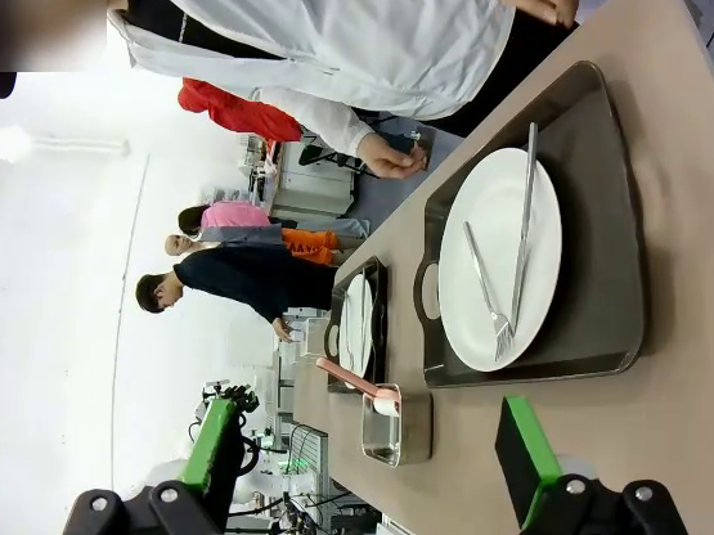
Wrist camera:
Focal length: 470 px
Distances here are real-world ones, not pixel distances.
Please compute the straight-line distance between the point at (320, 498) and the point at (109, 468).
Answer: approximately 10.2 feet
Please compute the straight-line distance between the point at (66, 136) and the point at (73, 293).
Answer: approximately 5.5 feet
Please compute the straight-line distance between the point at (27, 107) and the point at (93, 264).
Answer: approximately 5.9 feet
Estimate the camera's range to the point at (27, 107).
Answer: approximately 12.2 feet
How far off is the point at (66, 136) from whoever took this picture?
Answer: approximately 13.8 feet
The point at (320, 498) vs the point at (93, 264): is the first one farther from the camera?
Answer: no
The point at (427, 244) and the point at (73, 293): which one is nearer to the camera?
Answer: the point at (427, 244)
